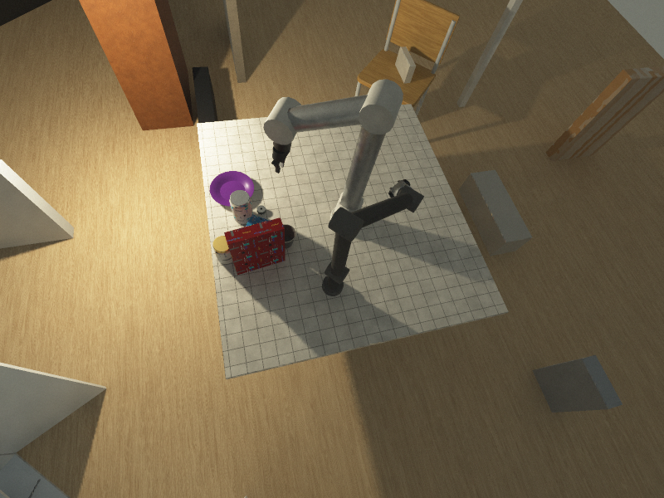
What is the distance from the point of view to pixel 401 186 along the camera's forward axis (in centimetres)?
125.3

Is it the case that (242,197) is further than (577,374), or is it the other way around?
(577,374)

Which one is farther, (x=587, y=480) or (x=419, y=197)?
(x=587, y=480)

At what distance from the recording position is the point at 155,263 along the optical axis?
2123mm

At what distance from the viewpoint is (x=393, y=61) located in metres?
2.506

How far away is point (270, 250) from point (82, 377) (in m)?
1.295

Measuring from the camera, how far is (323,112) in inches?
43.21

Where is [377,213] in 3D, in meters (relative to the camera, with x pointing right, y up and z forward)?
(0.129, 0.101, 1.013)

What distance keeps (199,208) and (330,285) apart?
1.320 meters

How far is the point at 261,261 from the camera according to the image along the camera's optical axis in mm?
1440

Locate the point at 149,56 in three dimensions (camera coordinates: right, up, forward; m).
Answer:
(-1.081, 1.145, 2.102)

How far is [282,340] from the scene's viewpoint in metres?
1.365

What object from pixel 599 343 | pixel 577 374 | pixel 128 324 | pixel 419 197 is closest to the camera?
pixel 419 197

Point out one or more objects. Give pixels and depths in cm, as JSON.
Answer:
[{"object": "plate", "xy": [229, 185], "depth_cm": 165.3}, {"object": "box", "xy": [256, 245], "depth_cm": 130.3}, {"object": "jar", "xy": [241, 206], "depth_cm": 145.1}]

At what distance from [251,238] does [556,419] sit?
1.963m

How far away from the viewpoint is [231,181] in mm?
1665

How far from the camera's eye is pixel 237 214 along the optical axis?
1.501m

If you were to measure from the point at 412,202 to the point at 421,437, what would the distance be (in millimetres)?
1356
